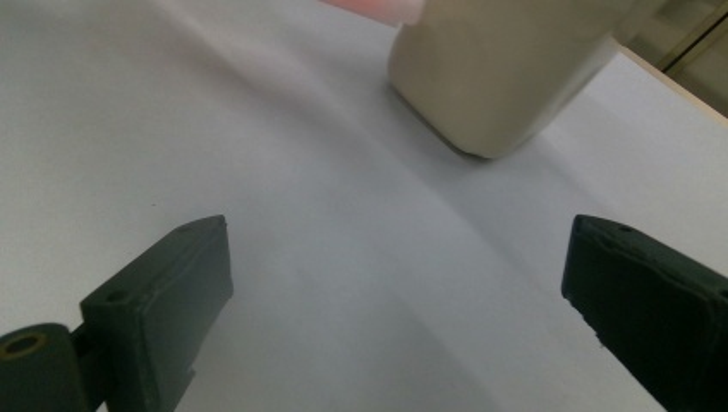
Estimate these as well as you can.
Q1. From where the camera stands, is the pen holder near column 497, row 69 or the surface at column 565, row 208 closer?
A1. The pen holder near column 497, row 69.

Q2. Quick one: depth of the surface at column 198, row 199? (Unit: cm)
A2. 13.3 centimeters.

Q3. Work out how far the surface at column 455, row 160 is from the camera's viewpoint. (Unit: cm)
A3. 18.7 centimeters.

